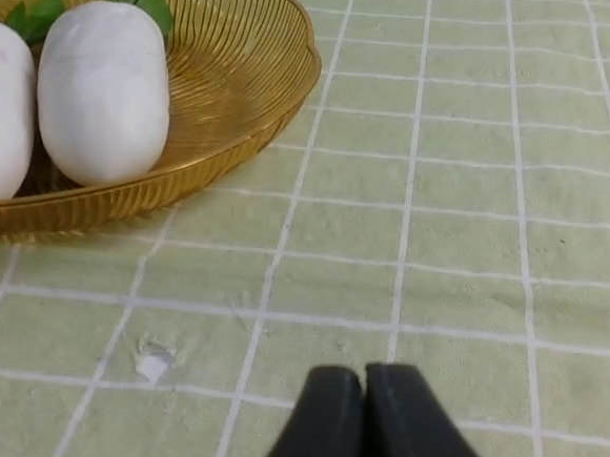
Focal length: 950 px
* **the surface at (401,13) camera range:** 0.57 metres
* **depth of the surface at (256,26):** 0.50 metres
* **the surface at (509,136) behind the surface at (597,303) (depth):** 0.10 metres
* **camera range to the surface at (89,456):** 0.30 metres
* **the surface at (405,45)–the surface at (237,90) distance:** 0.11 metres
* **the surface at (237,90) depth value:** 0.48 metres
